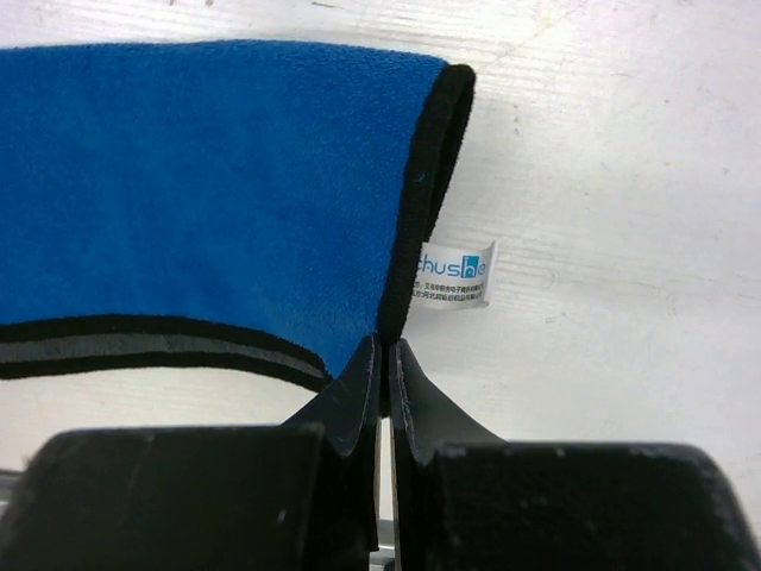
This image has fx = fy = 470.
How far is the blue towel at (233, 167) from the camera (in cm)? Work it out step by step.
Physical size: about 15.4 cm
Edge pixels: (226, 367), (238, 41)
Apparent size = sqrt((238 - 226)^2 + (367 - 41)^2) = 326 px
Distance = focal length * physical size / apparent size = 470 * 15.4 / 326 = 22.2 cm
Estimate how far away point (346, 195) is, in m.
0.180
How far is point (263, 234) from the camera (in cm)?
20.1
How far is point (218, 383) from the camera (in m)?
0.259
